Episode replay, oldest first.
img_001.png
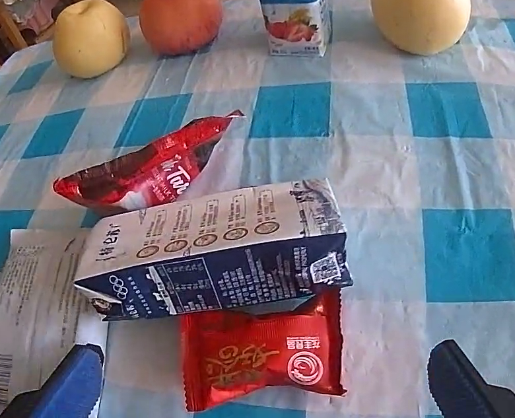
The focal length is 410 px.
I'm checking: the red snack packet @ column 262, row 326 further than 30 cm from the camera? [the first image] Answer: nope
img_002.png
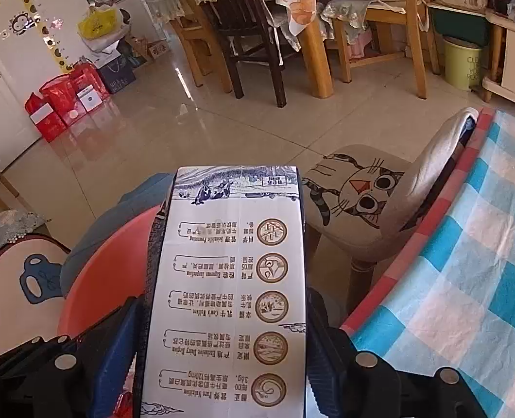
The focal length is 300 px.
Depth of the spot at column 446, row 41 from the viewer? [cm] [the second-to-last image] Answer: 27.1
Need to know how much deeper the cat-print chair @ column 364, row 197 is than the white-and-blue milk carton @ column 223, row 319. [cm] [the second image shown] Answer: 44.9
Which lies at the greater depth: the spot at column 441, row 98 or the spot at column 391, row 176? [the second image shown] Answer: spot at column 441, row 98
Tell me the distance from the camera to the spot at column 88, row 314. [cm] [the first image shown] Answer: 20.5
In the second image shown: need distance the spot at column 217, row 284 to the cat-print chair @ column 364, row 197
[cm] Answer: 49.5
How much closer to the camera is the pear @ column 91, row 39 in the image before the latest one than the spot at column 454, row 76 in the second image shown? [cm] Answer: 82.8
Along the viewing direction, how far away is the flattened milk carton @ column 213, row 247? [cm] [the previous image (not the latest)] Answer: 17.8
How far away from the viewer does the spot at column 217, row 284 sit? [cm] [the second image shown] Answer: 10.1
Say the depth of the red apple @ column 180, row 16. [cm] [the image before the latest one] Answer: 32.2
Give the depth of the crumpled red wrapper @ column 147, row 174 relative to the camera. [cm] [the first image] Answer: 22.4
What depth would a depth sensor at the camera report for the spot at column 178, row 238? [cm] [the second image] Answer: 11.2
